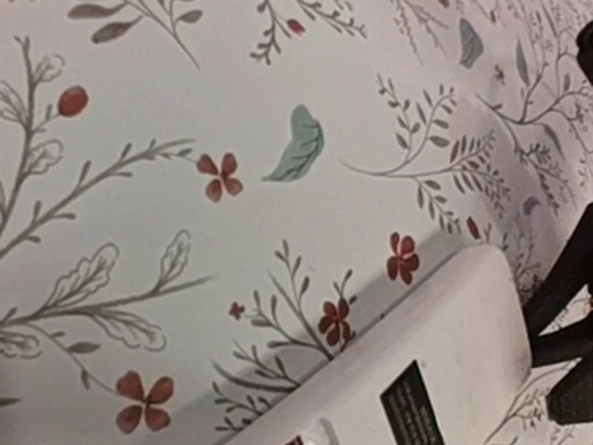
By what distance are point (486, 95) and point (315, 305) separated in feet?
0.479

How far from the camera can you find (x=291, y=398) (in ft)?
0.390

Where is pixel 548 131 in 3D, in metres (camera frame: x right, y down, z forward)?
(0.141, -0.052, 0.277)

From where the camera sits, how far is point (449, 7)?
224 mm

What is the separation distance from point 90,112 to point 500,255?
13.5 cm

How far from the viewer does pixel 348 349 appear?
0.133 metres

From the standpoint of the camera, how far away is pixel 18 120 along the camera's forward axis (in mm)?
95

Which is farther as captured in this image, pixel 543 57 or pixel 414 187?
pixel 543 57

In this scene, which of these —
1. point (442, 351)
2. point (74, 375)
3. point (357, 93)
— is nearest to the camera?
point (74, 375)

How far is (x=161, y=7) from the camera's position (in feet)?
0.403

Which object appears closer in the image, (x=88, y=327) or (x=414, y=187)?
(x=88, y=327)

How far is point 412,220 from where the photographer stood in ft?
0.566

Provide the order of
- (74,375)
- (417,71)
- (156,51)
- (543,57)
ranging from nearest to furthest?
(74,375)
(156,51)
(417,71)
(543,57)

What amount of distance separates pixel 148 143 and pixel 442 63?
0.458 feet

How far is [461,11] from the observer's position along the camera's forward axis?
23.2cm

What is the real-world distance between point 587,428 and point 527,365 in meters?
0.139

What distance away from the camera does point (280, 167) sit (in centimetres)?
13.8

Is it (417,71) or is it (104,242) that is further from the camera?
(417,71)

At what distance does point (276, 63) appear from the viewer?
145 mm

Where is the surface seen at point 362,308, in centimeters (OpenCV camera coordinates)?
(1.9, 2.4, 14.9)

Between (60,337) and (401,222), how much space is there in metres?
0.110

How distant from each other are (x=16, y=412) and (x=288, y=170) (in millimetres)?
88

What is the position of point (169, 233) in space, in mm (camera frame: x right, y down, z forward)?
(-27, 2, 113)
